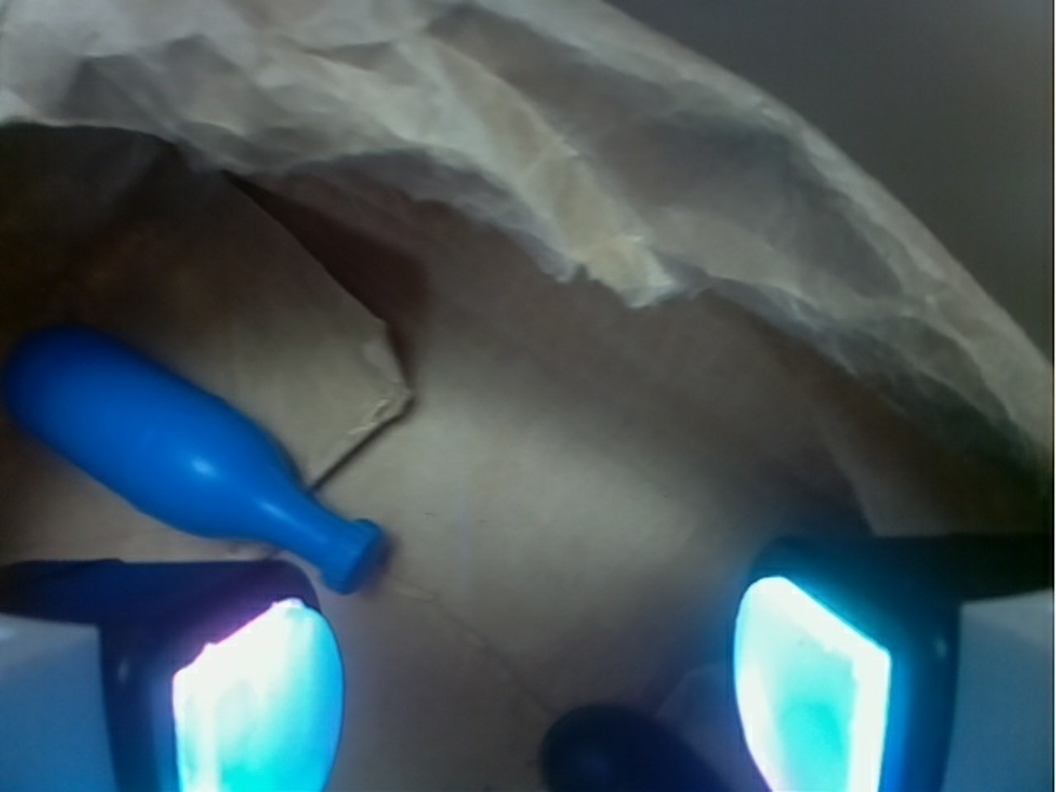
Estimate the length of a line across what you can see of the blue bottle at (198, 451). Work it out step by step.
Actual size ≈ 3.2 cm
Edge pixels: (161, 518), (226, 403)
Size in pixels = √((226 − 161)² + (518 − 403)²) = 132 px
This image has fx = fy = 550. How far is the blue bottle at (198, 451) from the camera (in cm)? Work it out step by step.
Depth = focal length × actual size / size in pixels = 550 × 3.2 / 132 = 13.3 cm
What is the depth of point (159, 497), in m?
0.127
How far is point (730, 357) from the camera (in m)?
0.133
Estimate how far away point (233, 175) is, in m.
0.161
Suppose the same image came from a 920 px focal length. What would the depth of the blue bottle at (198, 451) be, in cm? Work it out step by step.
Depth = focal length × actual size / size in pixels = 920 × 3.2 / 132 = 22.3 cm
